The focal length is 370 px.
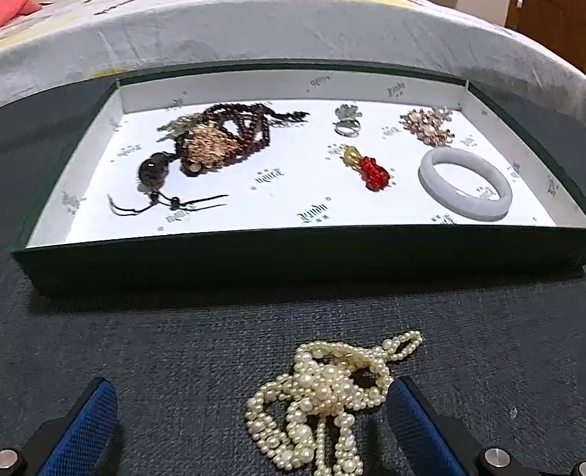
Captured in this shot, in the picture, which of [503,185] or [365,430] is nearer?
[365,430]

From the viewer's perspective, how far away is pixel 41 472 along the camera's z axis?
54 mm

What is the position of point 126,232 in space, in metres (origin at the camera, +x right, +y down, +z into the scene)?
(-0.089, -0.005, 0.184)

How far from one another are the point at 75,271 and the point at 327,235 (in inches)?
4.27

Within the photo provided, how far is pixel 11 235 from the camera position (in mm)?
183

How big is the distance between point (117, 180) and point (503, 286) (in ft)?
0.787

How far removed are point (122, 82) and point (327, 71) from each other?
17.7 centimetres

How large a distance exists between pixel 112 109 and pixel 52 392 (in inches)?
9.08

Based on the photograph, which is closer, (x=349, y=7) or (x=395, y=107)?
(x=395, y=107)

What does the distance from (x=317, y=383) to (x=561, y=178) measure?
0.229m

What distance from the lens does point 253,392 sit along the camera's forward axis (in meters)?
0.129

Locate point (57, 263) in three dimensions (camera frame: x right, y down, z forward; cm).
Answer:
(-10.1, 0.8, 13.5)

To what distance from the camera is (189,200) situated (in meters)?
0.205

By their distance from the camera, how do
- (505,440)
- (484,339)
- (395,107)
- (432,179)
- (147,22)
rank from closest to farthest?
(505,440) < (484,339) < (432,179) < (395,107) < (147,22)

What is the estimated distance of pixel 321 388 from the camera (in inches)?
4.57

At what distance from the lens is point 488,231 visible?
0.152 meters

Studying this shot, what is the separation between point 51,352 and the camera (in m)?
0.131

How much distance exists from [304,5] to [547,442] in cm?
51.2

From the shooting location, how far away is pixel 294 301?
16.0 cm

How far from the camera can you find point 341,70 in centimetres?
29.9

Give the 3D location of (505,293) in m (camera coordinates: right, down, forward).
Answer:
(0.114, 0.026, 0.171)

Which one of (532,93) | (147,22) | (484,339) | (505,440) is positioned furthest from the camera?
(532,93)

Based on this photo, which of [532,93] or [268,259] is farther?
[532,93]
